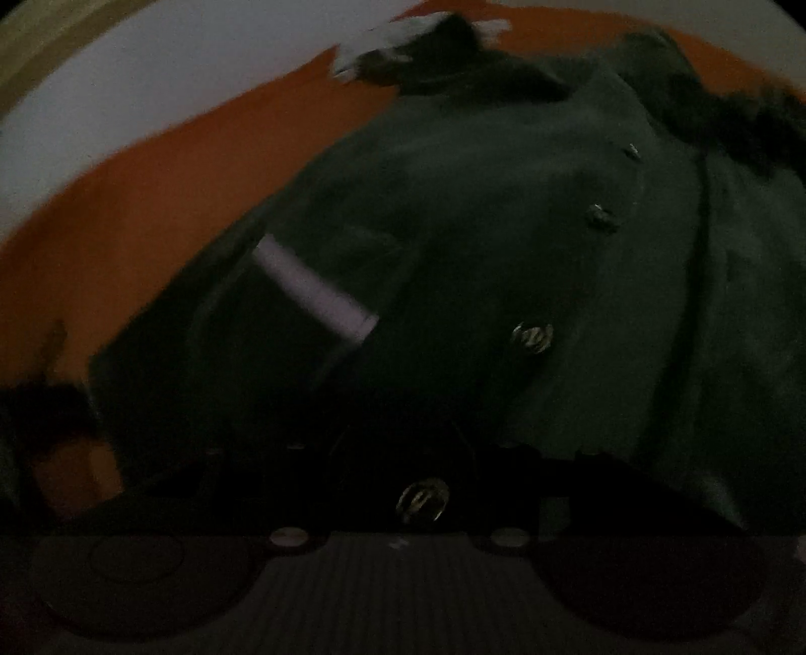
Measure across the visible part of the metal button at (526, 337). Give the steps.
True span ≈ 1.6 cm
Endpoints: (511, 337), (552, 339)
Apparent span = √((552 - 511)² + (339 - 337)²) = 41 px
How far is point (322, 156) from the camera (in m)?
0.254
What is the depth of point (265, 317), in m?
0.174
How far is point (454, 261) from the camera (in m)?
0.163
